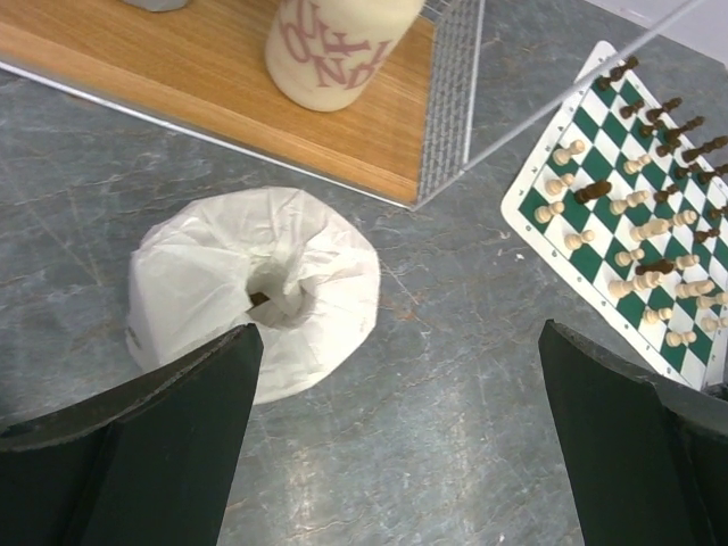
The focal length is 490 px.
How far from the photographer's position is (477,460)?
14.59 inches

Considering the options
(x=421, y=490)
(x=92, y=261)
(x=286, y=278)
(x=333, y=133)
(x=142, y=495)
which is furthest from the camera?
(x=333, y=133)

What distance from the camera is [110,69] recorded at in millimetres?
320

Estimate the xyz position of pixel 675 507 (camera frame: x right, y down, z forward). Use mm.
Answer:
(48, 37, 72)

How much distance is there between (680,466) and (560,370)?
57mm

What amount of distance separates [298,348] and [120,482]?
14.4 centimetres

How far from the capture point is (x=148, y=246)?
0.21 m

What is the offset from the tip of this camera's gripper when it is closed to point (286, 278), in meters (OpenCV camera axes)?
(-0.048, -0.016, 0.089)

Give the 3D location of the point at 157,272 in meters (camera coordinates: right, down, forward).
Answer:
(-0.084, 0.000, 0.209)

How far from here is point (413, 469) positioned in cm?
34.8

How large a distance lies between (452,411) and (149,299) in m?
0.25

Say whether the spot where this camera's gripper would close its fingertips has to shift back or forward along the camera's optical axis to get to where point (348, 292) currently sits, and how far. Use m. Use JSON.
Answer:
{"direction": "forward", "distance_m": 0.090}

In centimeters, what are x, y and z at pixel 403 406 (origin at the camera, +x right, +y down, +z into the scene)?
(2.9, 9.8, 35.7)

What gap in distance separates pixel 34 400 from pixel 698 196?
0.71 m

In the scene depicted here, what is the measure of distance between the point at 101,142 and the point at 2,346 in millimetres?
131

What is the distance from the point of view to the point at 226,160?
350 mm

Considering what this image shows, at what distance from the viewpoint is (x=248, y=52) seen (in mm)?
363

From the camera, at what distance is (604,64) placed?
0.23 metres

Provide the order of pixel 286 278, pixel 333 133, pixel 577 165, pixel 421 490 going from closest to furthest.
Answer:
pixel 286 278 < pixel 421 490 < pixel 333 133 < pixel 577 165

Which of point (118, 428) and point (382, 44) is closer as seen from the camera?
point (118, 428)

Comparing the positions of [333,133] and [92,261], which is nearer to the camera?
[92,261]

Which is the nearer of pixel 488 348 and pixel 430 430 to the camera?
pixel 430 430

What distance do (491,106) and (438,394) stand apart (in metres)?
0.29

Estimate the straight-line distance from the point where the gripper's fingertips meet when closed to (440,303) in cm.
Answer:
24.9

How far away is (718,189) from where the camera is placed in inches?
24.52

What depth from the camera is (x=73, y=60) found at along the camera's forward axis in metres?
0.31

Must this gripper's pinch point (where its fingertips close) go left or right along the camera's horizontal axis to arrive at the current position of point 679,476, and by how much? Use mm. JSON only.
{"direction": "right", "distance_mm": 37}
